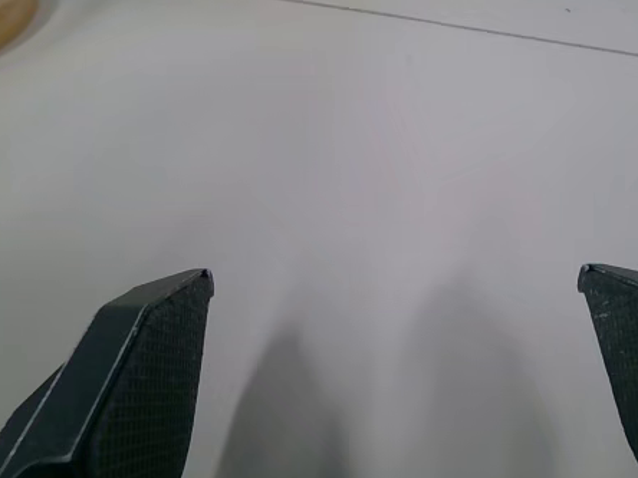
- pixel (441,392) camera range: 117 mm
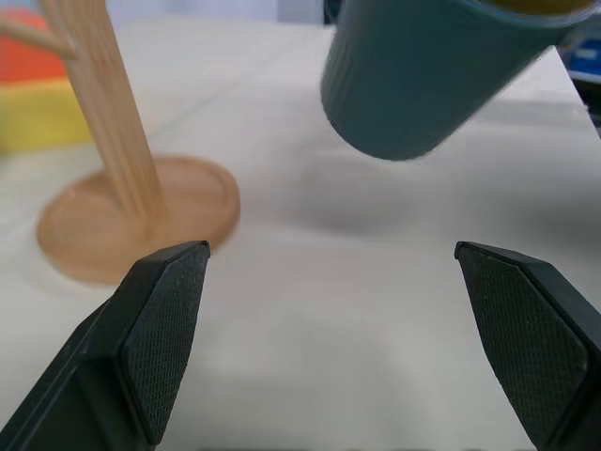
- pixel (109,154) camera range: 216 mm
